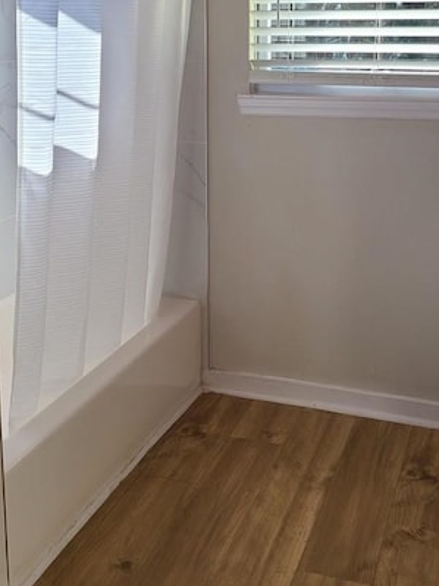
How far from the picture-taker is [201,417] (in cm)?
315

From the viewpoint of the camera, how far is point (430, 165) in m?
2.89

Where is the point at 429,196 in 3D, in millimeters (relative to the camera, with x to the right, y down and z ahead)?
(666, -312, 2922)

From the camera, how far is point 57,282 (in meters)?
2.36

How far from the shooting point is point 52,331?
2.39 meters

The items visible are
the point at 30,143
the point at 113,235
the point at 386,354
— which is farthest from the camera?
the point at 386,354

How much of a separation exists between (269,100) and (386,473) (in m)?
1.21

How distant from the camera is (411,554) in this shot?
8.05 feet

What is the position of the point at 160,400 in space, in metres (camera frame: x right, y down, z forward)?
(-0.19, 0.34, 3.00)

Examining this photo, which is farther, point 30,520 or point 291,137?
point 291,137

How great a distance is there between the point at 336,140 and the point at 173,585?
57.3 inches

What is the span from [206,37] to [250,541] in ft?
5.21

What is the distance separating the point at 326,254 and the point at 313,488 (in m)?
0.78

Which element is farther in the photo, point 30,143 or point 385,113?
point 385,113

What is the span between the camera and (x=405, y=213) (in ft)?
9.73

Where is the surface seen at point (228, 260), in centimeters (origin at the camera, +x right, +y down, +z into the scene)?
(3, -12, 322)

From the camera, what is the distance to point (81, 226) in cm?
238

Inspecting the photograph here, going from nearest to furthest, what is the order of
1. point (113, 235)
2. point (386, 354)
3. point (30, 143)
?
point (30, 143) < point (113, 235) < point (386, 354)

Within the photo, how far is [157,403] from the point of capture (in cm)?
298

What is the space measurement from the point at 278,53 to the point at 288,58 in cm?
4

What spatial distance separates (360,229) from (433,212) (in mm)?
243

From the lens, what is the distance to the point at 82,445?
2.50 meters
